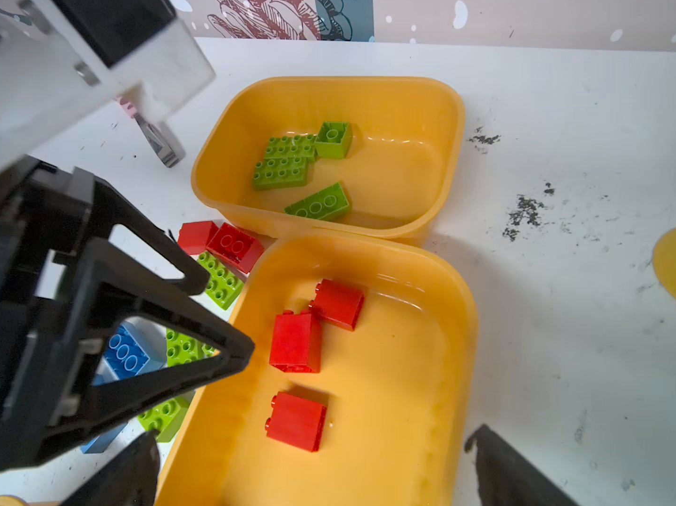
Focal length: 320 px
Could you estimate how far the small red studded plastic brick at 336,306 is from the fingertips of the gripper? A rough figure will do. Don't use digits.
One hundred seventy-seven millimetres.
How much left-right adjustment before the fingers are lined up with the red lego at 296,422? A rough figure will do. Don't use digits.
Left: fifteen millimetres.
Tell me the along-axis distance from the gripper's tips to the red lego at 296,422. A rough figure will do. Don't use digits.
One hundred three millimetres.
